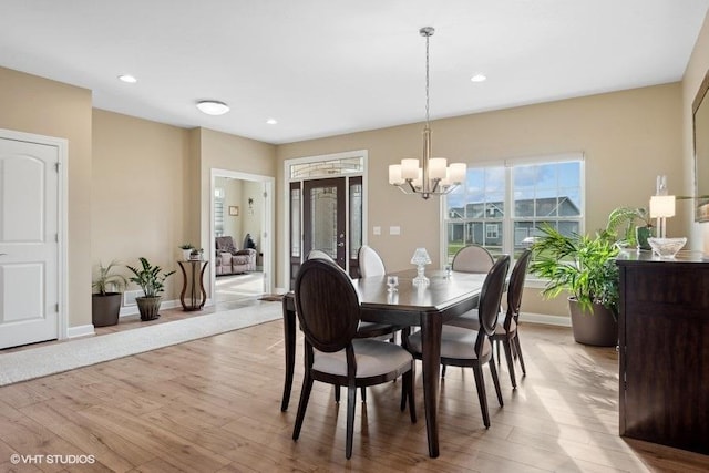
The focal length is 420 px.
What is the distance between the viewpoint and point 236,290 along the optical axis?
7.84m

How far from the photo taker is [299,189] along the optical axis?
7164 millimetres

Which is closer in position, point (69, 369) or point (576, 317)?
point (69, 369)

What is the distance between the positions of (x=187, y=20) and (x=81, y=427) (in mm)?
2741

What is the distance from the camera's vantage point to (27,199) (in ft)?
13.4

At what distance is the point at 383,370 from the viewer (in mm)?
2154

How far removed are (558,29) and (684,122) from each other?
6.61 feet

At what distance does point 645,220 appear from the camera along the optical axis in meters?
4.33

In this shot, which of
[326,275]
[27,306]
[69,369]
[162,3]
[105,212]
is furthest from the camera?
[105,212]

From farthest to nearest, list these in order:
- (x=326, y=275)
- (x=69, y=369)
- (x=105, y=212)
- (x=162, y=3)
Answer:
(x=105, y=212) → (x=69, y=369) → (x=162, y=3) → (x=326, y=275)

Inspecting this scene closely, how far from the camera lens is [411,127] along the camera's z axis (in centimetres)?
594

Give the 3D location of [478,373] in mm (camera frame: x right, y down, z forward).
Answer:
(686, 763, 2354)

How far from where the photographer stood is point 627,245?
4059mm

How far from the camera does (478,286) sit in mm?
2898

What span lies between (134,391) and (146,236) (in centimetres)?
333

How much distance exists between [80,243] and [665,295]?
505 centimetres

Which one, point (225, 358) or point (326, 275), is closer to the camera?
point (326, 275)

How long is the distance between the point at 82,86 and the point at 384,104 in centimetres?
327

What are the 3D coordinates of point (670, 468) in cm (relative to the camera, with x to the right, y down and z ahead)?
(145, 106, 194)

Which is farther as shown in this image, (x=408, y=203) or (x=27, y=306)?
(x=408, y=203)

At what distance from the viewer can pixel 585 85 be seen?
439 centimetres

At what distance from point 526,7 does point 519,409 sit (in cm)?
264

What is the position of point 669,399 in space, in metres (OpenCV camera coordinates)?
(1.58, 0.82, 2.13)
